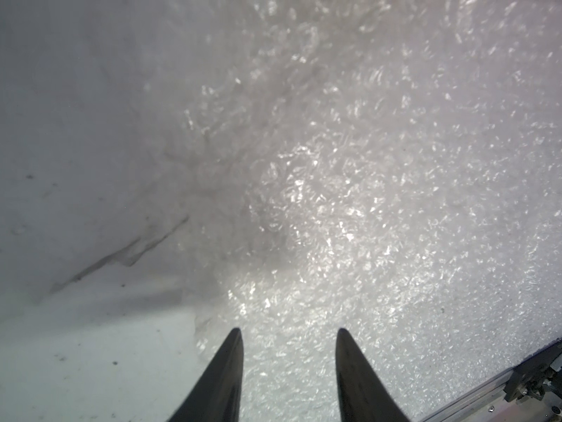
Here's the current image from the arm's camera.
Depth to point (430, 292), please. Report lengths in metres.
About 0.154 m
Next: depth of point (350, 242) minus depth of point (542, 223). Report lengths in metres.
About -0.050 m
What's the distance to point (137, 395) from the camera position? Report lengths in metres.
About 0.114 m
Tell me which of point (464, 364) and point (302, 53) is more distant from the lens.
Point (464, 364)
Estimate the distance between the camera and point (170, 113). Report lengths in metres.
About 0.073 m
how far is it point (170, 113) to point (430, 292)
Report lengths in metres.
About 0.176 m
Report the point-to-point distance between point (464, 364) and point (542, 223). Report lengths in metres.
About 0.147 m
